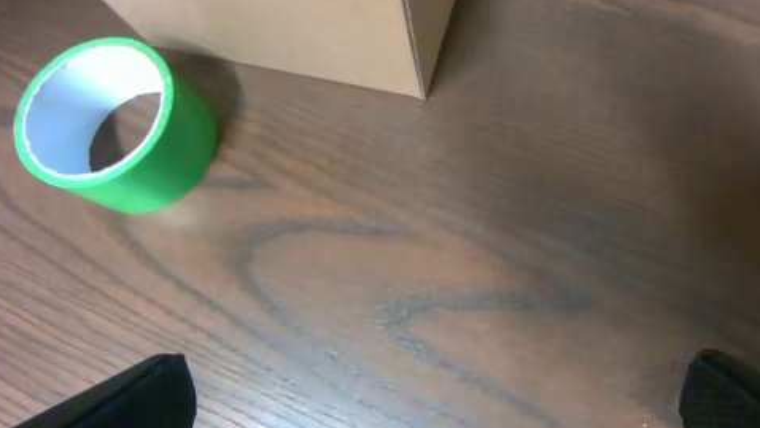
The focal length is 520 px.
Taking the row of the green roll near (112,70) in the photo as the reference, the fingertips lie below it.
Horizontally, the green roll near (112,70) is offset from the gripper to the left.
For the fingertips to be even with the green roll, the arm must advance 23.4cm.
